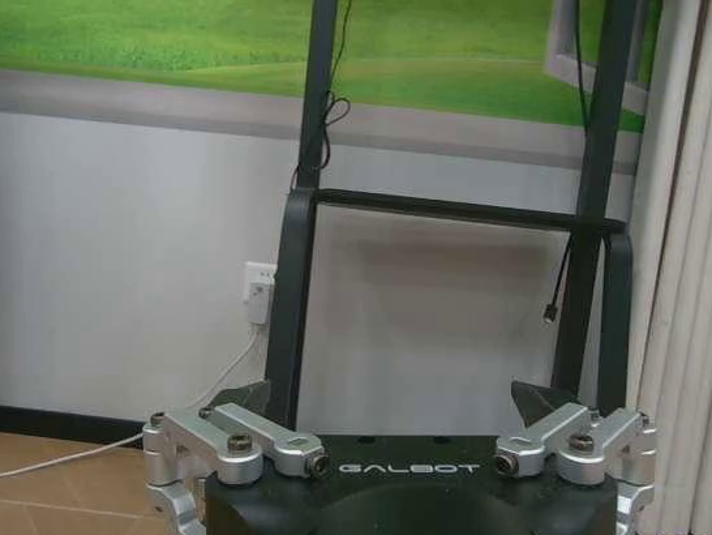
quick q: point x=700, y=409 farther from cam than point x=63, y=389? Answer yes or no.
No

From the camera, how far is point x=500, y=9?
764mm

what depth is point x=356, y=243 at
834mm

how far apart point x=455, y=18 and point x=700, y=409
774mm

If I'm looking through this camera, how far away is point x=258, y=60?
795mm

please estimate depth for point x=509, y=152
798mm

